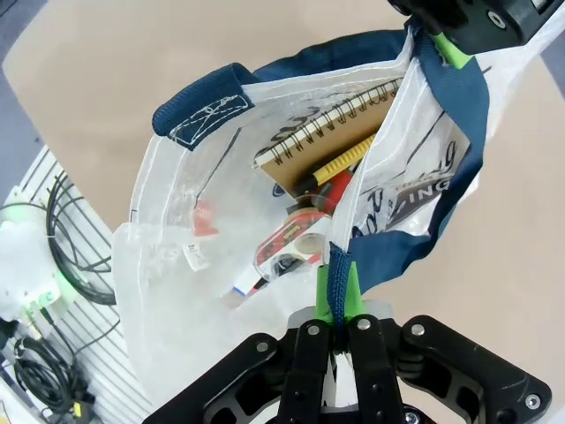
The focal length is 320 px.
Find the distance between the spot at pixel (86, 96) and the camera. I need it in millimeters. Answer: 332 millimeters
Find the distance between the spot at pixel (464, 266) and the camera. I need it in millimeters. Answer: 353 millimeters
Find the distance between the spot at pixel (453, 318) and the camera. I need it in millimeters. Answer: 359 millimeters
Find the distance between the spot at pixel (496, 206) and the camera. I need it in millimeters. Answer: 347 millimeters
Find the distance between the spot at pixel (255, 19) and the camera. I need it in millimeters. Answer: 332 millimeters
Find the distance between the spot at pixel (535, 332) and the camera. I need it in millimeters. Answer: 362 millimeters
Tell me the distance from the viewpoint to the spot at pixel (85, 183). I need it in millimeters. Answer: 339 millimeters
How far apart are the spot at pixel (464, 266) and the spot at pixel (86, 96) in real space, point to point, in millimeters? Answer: 516 millimeters
